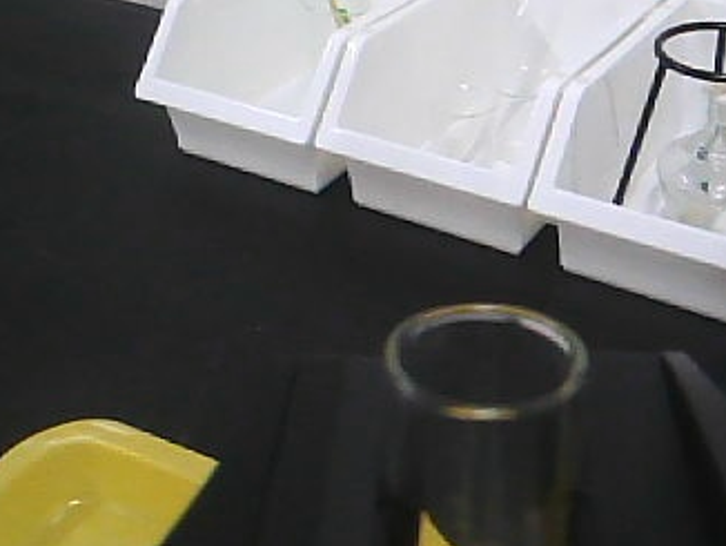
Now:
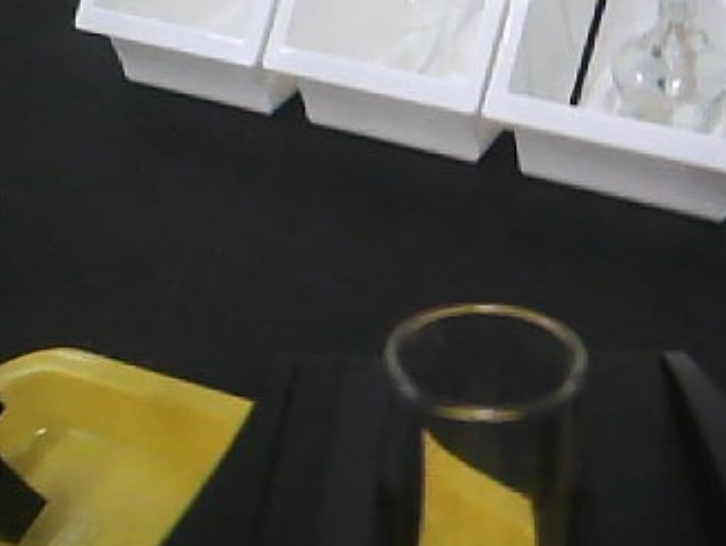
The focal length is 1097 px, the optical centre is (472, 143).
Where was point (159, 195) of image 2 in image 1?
[203, 267]
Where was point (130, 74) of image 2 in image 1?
[184, 146]
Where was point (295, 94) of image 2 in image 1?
[343, 175]
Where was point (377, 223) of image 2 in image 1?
[416, 310]
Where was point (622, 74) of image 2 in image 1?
[667, 175]
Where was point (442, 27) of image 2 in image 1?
[489, 115]
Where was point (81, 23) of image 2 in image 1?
[141, 93]
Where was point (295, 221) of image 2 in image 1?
[335, 302]
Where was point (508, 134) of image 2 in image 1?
[551, 228]
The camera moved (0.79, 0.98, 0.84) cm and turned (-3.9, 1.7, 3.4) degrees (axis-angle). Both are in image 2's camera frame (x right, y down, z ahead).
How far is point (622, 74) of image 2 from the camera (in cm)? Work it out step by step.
Match in image 1: (667, 175)
Lens distortion: small
Without the rotation = (667, 175) rotated by (3.9, -1.7, -3.4) degrees = (633, 90)
Parallax in y = 90 - 74 = 16 px
Pixels from centre = 90 - 143 = -53 px
Depth = (focal length × move down - pixels from centre × move ahead) / parallax = (1097 × 0.98 - (-53) × 0.84) / 16 = (1075.06 - (-44.52)) / 16 = 1119.58 / 16 = 70.0 cm
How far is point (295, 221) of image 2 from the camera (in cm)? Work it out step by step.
Match in image 1: (335, 302)
Lens distortion: small
Without the rotation = (335, 302) rotated by (3.9, -1.7, -3.4) degrees = (310, 236)
Parallax in x = 310 - 295 = 15 px
Pixels from centre = 310 - 472 = -162 px
Depth = (focal length × move right - pixels from centre × move ahead) / parallax = (1097 × 0.79 - (-162) × 0.84) / 15 = (866.63 - (-136.08)) / 15 = 1002.71 / 15 = 66.8 cm
